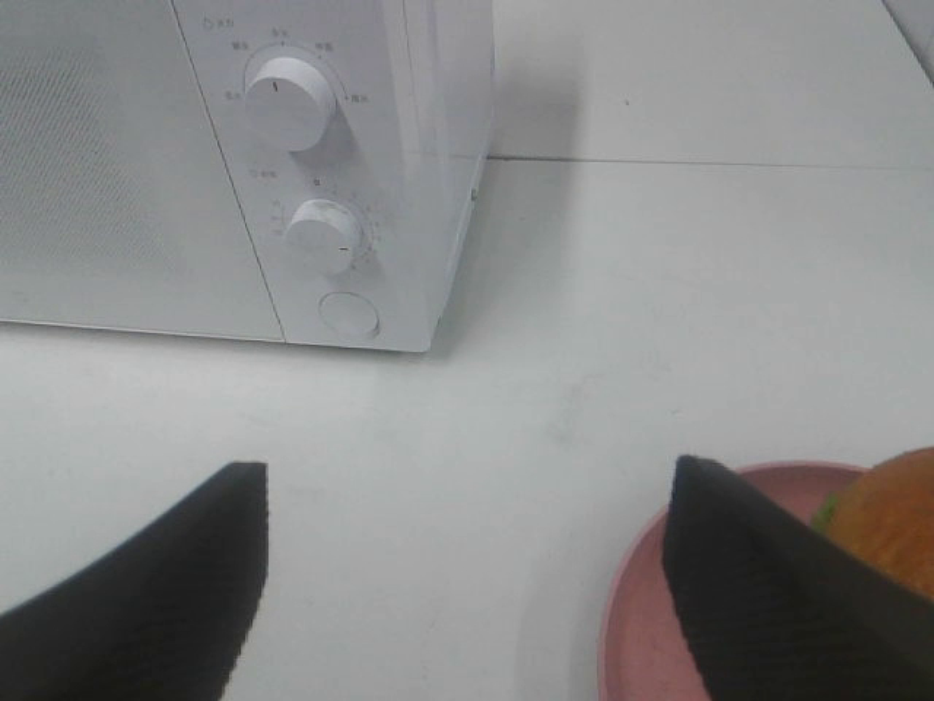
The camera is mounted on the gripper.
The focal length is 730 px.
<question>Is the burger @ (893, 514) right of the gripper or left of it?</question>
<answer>right</answer>
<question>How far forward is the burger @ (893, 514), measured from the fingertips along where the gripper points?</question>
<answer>about 12.4 cm</answer>
